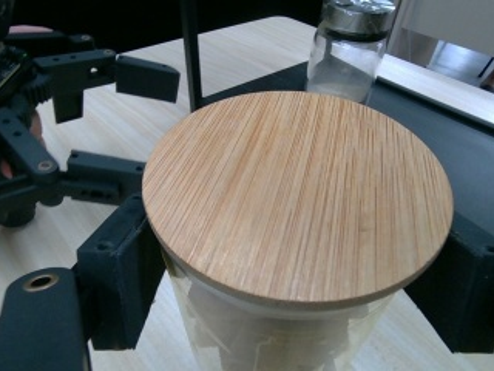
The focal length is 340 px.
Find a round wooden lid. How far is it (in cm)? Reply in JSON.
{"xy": [298, 190], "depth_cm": 7.4}
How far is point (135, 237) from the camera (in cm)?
7.3
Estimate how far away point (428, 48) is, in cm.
212.9
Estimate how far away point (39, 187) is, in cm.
15.0
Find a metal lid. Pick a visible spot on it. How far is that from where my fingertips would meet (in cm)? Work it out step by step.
Where the fingertips would meet: at (273, 205), depth ≈ 11.2 cm
Metal lid: at (354, 17), depth ≈ 24.4 cm
Ahead = object depth - fingertip depth = 24.4 - 11.2 = 13.2 cm
Right of the fingertips ≈ 7.0 cm
Down from the fingertips ≈ -12.9 cm
Distance = √(ahead² + right² + down²) = √(13.2² + 7.0² + (-12.9)²) = 19.7 cm
